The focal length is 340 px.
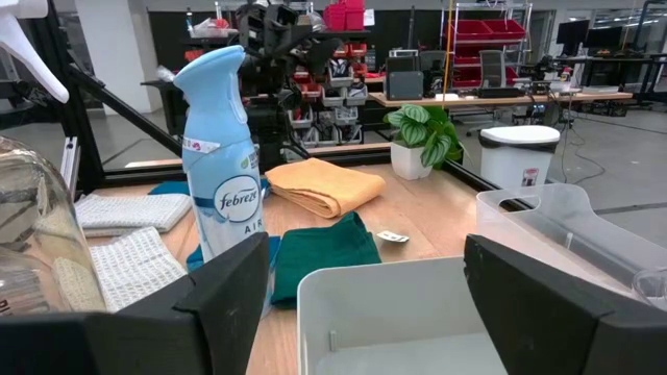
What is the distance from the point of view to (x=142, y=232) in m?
0.462

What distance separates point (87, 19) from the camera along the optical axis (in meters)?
4.338

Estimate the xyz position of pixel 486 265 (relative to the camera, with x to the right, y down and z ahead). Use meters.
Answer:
(0.041, 0.020, 0.091)

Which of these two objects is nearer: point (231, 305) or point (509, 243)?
point (231, 305)

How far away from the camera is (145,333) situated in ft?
0.155

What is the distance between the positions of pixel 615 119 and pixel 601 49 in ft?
3.599

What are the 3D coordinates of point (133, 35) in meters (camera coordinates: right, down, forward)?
(-2.700, -2.077, 4.489)

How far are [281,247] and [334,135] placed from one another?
213.3 centimetres

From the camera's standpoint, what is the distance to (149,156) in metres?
3.496

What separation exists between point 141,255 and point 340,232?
0.247 meters

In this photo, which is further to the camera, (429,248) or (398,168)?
(398,168)

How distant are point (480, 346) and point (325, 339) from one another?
12.8 cm

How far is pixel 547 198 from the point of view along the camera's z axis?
42.0 cm

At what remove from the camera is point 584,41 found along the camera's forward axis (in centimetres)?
473.4

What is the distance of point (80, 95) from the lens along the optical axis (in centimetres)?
64.7

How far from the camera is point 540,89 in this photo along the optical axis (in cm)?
253.7

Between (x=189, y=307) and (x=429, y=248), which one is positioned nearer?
(x=189, y=307)
